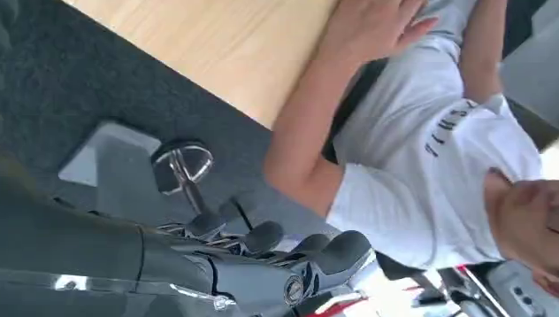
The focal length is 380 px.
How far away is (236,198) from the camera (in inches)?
93.91

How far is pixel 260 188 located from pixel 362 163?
1669mm

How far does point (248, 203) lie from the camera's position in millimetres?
2510

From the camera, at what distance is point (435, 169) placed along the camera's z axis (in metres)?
0.757

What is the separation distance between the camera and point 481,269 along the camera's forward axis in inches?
65.37

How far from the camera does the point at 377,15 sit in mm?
504

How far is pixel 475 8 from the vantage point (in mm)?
947

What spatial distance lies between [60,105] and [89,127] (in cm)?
14.9

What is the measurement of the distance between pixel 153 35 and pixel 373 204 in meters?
0.484

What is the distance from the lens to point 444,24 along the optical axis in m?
0.908

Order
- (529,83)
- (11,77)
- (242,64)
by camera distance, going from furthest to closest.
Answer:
(529,83), (11,77), (242,64)

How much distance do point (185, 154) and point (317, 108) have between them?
1279mm

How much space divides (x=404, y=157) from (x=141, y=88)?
3.297ft

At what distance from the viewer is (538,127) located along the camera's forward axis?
224.6cm

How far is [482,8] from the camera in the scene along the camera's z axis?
93.2 cm

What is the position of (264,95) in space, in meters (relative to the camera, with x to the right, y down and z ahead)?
(-0.024, -0.095, 0.570)

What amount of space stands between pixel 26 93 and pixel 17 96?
2.9 cm

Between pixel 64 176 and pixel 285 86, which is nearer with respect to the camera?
pixel 285 86

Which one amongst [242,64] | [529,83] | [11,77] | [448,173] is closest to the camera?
[242,64]

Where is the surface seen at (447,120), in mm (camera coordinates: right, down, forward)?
(348, -79, 813)

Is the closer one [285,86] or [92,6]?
[92,6]

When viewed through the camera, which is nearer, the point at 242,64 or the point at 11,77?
the point at 242,64

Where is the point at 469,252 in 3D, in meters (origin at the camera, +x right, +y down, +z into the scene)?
(0.343, 0.171, 0.716)
